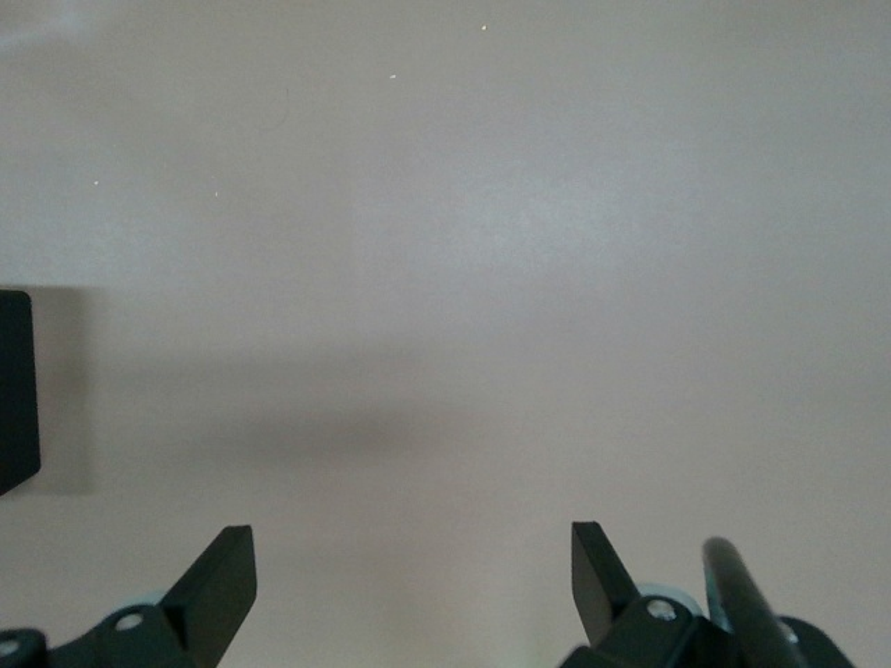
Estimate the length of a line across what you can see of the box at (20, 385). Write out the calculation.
True size: about 22.8 cm
Edges: (20, 291), (20, 483)
Size in pixels = 483 - 291 = 192 px
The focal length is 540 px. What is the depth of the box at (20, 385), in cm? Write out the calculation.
Distance from the camera = focal length * true size / size in pixels = 540 * 22.8 / 192 = 64.1 cm
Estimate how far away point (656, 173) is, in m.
0.608
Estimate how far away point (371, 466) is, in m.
0.648
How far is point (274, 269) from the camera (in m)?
0.623
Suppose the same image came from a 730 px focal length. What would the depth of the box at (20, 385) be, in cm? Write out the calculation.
Distance from the camera = focal length * true size / size in pixels = 730 * 22.8 / 192 = 86.7 cm
